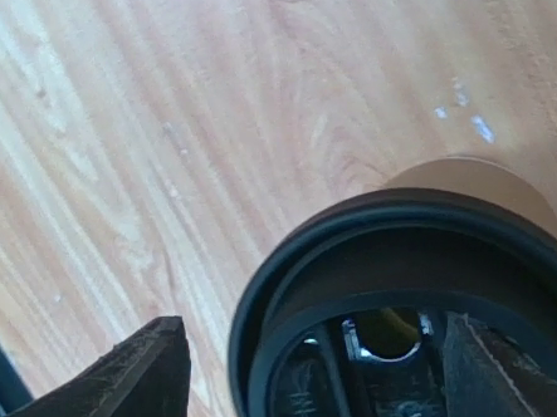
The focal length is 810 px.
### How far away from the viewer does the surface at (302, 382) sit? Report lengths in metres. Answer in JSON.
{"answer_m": 0.171}

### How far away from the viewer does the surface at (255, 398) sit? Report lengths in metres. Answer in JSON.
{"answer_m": 0.175}

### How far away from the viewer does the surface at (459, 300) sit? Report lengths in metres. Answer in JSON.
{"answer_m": 0.151}

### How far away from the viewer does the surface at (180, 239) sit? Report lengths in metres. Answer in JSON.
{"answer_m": 0.293}

